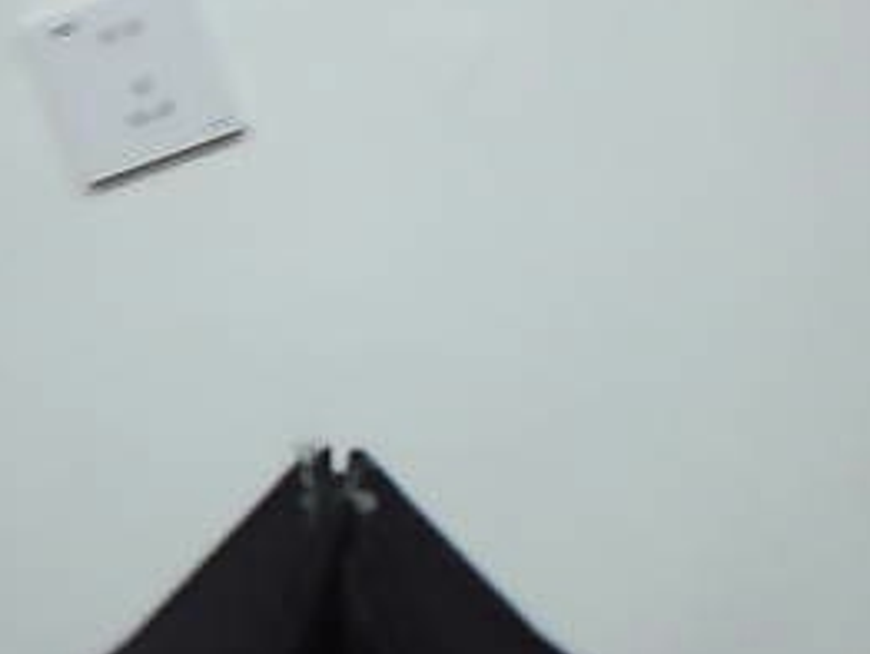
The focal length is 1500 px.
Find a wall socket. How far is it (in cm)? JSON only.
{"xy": [134, 81], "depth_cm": 81.2}
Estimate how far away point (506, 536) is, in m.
0.840
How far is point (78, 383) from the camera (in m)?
0.816
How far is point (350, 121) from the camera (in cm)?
83.0
